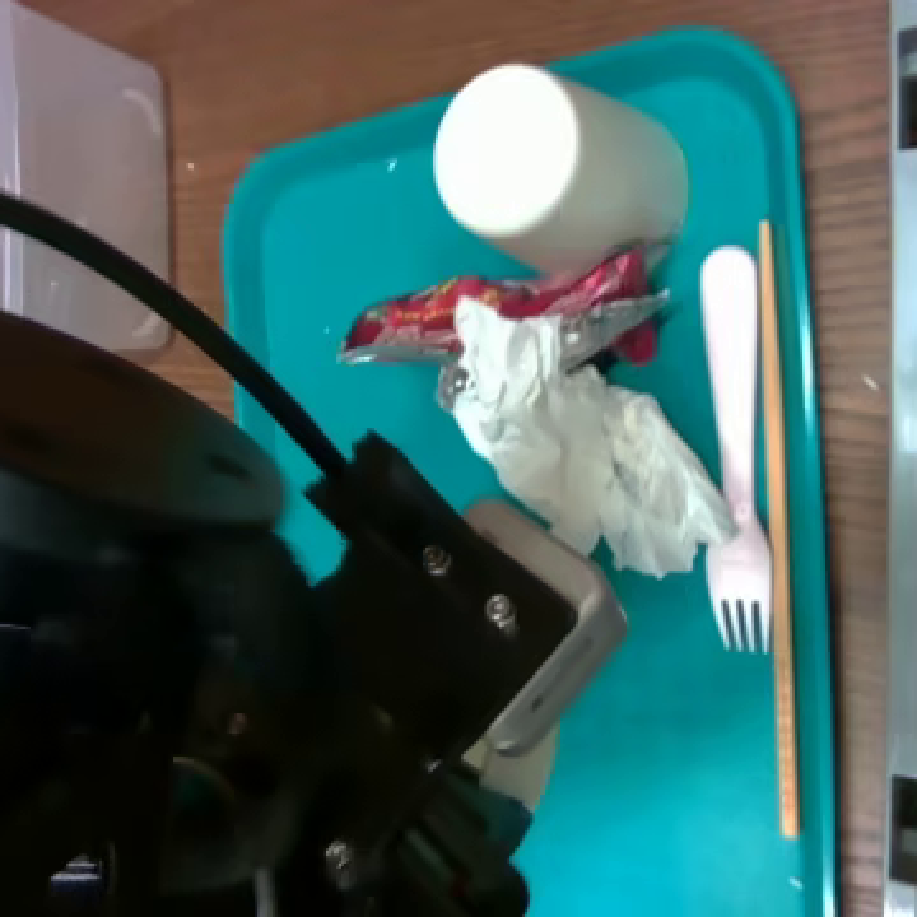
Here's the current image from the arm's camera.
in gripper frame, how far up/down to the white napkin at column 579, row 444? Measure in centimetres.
Down by 6 cm

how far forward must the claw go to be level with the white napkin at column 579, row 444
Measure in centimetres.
22 cm

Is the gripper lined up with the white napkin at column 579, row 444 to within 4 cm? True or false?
False

